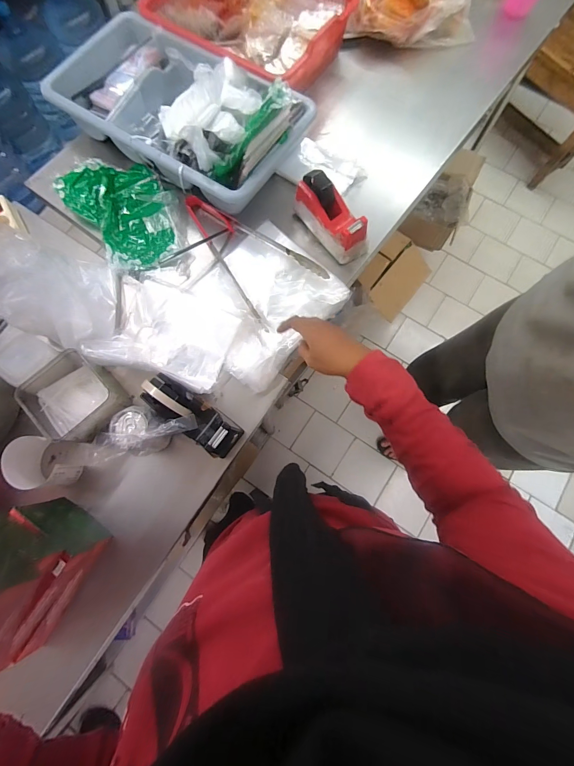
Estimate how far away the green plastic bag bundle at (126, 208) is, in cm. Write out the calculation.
Edge pixels: (86, 161), (169, 256)
Real size: about 25.6 cm
Size in pixels = sqrt((169 - 86)^2 + (256 - 161)^2) = 126 px
Focal length: about 330 px
Distance = focal length * real size / size in pixels = 330 * 25.6 / 126 = 67.0 cm
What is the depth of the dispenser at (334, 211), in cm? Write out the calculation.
Edge pixels: (298, 182), (363, 253)
Real size: about 18.6 cm
Size in pixels = sqrt((363 - 298)^2 + (253 - 182)^2) = 96 px
Distance = focal length * real size / size in pixels = 330 * 18.6 / 96 = 63.9 cm
